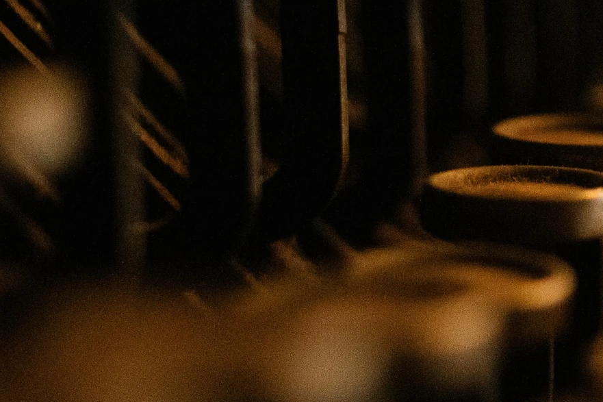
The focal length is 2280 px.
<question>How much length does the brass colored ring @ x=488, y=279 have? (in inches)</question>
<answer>0.6 in</answer>
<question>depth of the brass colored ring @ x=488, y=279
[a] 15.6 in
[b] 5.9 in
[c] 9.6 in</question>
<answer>[b]</answer>
